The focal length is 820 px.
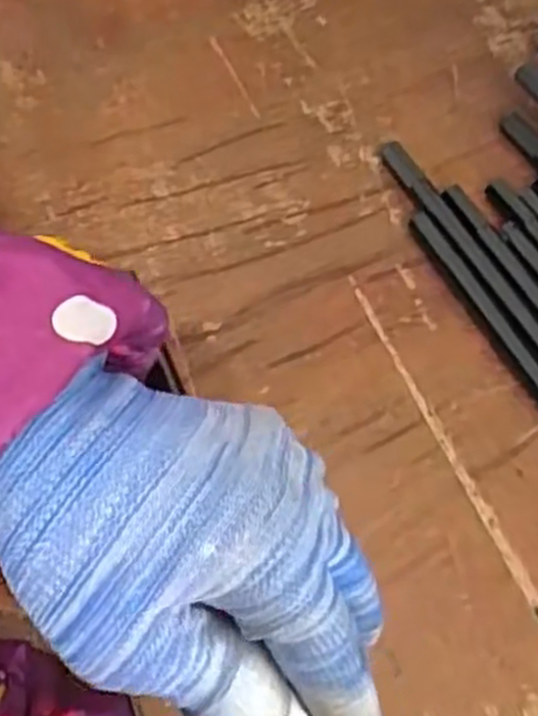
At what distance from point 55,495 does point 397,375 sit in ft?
0.701

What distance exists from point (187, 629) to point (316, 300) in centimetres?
21.8

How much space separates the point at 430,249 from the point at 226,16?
0.200 m

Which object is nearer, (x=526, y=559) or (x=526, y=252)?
(x=526, y=559)

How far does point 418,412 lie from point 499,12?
0.937ft

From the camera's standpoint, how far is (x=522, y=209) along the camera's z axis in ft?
1.359

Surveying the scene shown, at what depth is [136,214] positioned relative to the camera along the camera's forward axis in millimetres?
404

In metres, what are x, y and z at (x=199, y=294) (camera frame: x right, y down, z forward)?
(-0.033, -0.031, 0.386)

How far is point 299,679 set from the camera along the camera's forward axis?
20.4 centimetres

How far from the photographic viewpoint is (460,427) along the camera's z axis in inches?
14.54

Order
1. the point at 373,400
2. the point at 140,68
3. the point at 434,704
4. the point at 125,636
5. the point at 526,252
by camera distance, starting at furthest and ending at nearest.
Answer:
1. the point at 140,68
2. the point at 526,252
3. the point at 373,400
4. the point at 434,704
5. the point at 125,636

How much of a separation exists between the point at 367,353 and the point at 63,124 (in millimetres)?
201

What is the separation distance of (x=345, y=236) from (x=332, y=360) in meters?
0.071

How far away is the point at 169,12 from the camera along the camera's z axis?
0.475m

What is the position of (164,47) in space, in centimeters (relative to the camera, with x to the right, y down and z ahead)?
(-6.1, -18.3, 46.1)

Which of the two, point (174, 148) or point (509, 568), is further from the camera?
point (174, 148)

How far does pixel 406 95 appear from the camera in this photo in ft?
1.506

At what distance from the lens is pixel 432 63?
1.552 feet

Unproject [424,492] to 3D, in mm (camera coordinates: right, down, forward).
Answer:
(63, 54, 352)

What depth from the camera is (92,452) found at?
0.652 ft

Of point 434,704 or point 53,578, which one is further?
point 434,704

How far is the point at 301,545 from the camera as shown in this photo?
0.637 ft

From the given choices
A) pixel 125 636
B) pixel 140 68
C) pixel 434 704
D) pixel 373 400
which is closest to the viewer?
pixel 125 636
